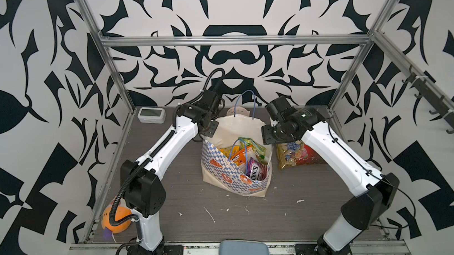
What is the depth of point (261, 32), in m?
0.941
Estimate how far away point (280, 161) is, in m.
0.985
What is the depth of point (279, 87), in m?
1.183
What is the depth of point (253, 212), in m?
0.858
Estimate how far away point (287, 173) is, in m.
0.970
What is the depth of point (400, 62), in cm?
76.9
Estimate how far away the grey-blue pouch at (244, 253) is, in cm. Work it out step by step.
True size ≈ 18.3 cm
Edges: (218, 253), (270, 253)
Size in the image = 270 − 218 = 52 px
Focal length ≈ 210 px
Distance = focal length × true size / size in the image = 210 × 18.3 / 52 = 73.9 cm
